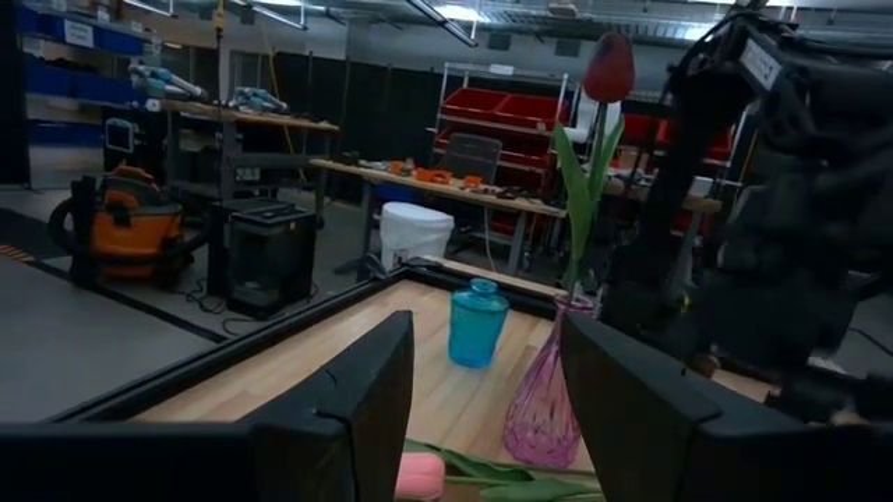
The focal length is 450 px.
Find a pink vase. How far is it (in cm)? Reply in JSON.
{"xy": [540, 432], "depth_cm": 39.6}
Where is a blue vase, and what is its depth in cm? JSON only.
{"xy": [479, 313], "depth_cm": 51.7}
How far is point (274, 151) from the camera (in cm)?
376.5
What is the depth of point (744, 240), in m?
0.294
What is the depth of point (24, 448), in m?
0.035
